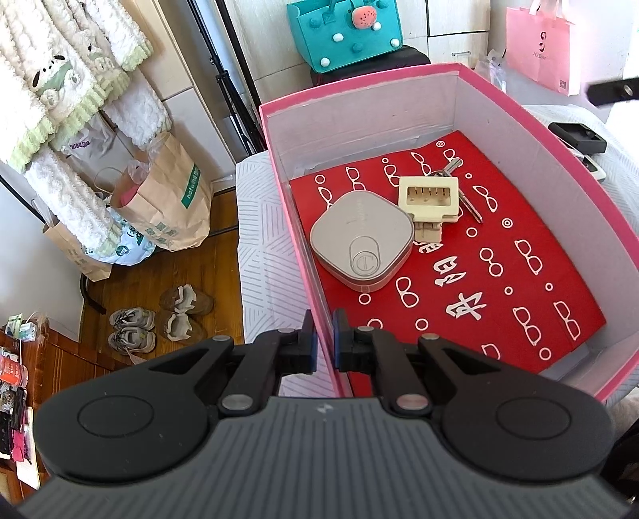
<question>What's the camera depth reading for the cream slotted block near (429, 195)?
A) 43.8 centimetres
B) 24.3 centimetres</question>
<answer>B</answer>
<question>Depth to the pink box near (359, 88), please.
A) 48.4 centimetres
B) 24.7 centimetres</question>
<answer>B</answer>
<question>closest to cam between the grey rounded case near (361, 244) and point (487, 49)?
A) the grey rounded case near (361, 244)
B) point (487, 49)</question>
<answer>A</answer>
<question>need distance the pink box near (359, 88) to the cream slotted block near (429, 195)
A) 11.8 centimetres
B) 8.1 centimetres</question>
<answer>A</answer>
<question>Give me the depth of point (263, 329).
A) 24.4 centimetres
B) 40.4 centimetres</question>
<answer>A</answer>
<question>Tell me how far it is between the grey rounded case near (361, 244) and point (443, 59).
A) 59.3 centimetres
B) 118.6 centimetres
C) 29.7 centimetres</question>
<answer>B</answer>
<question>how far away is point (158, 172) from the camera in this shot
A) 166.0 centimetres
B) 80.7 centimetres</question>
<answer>B</answer>
